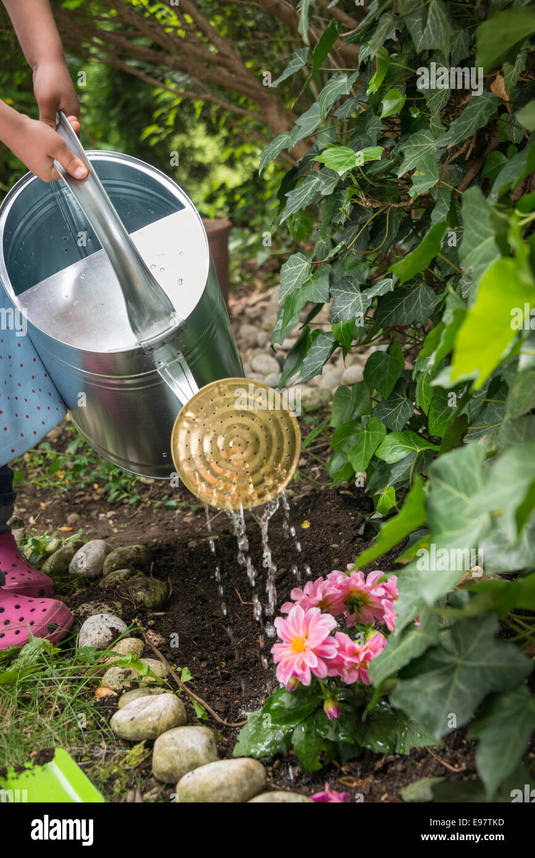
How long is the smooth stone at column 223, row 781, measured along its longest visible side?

Approx. 3.4 inches.

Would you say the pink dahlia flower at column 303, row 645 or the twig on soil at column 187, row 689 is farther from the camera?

The twig on soil.

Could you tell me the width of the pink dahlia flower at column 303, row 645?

Approx. 3.2 inches.

